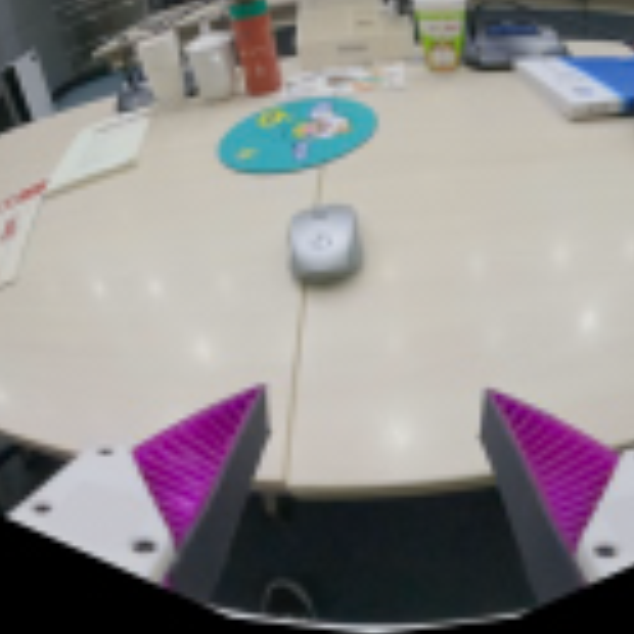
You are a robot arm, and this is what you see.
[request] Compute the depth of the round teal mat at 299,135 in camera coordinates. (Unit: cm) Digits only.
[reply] 55.9
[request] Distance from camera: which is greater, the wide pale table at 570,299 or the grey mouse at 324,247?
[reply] grey mouse
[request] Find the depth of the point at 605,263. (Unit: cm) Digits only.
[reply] 31.6
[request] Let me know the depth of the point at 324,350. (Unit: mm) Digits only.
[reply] 324
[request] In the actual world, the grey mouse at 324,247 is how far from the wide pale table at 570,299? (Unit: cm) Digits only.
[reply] 19.9
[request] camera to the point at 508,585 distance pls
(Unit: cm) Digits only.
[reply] 80.6
